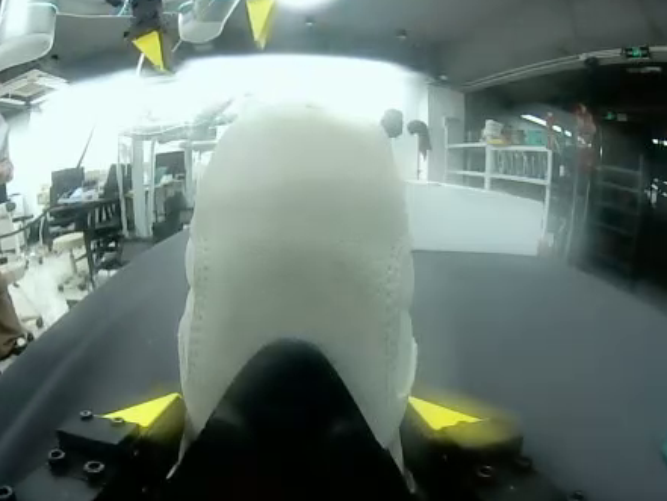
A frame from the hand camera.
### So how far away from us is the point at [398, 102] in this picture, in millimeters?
Roughly 4723 mm.

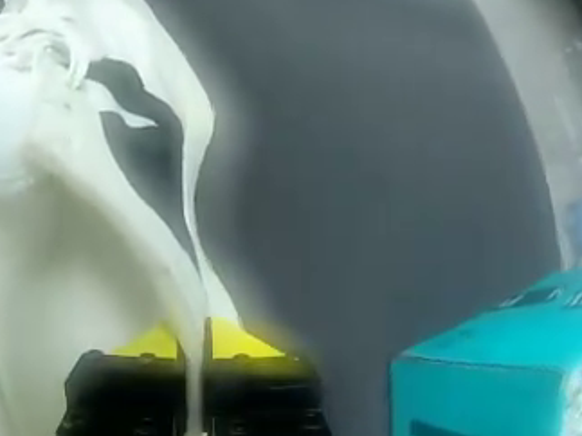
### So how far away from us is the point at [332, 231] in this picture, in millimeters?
Roughly 287 mm.

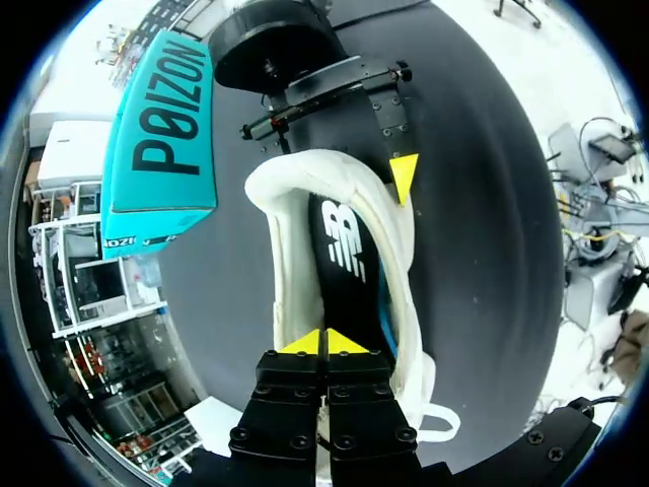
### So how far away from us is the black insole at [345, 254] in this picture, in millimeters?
Roughly 158 mm.

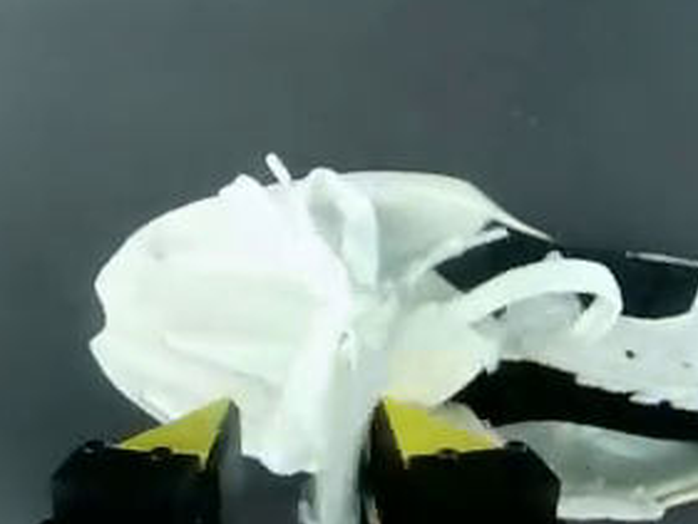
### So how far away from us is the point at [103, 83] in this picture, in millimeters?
Roughly 200 mm.

